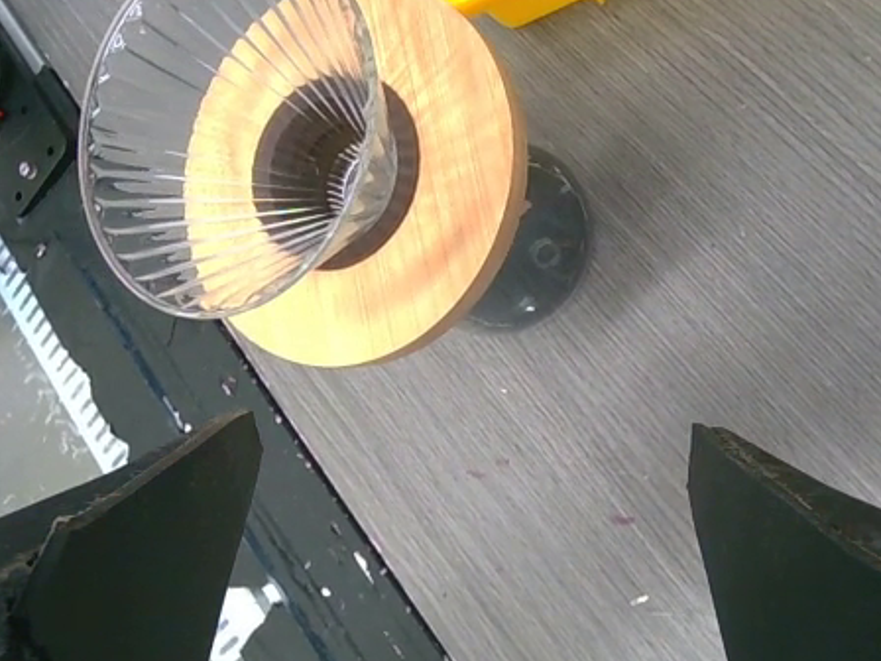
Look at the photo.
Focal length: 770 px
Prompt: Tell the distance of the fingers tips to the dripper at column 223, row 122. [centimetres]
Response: 15.8 cm

